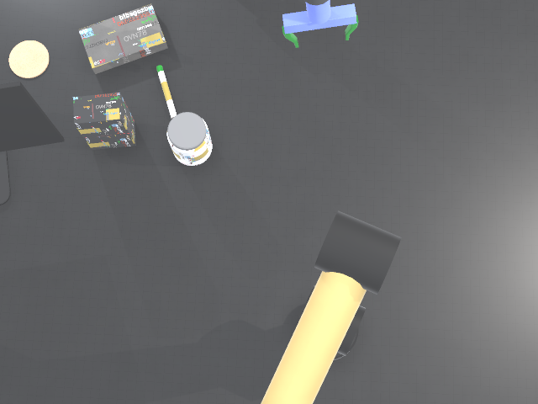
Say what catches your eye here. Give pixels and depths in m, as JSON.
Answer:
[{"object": "box", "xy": [123, 39], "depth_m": 2.037}, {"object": "coaster", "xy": [29, 59], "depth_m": 2.065}]

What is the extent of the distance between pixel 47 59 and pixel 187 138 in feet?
1.377

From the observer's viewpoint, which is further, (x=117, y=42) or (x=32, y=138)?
(x=117, y=42)

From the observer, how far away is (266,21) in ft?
6.821

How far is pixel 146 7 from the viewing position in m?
2.054

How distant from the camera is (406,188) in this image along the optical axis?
1979 millimetres

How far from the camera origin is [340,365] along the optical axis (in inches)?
74.49

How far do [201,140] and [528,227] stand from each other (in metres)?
0.716

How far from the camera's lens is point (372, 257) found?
1.396m

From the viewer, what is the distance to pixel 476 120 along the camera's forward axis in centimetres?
201.2

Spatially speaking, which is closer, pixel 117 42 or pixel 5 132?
pixel 5 132

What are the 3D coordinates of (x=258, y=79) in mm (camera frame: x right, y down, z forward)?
(-23, -272, 2046)

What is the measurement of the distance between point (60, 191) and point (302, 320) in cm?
76.4

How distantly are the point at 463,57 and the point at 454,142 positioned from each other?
20.0 centimetres

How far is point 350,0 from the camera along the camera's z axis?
208.7 cm

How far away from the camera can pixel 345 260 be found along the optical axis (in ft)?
4.607

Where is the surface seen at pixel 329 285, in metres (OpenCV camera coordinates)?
(0.095, 0.130, 1.429)
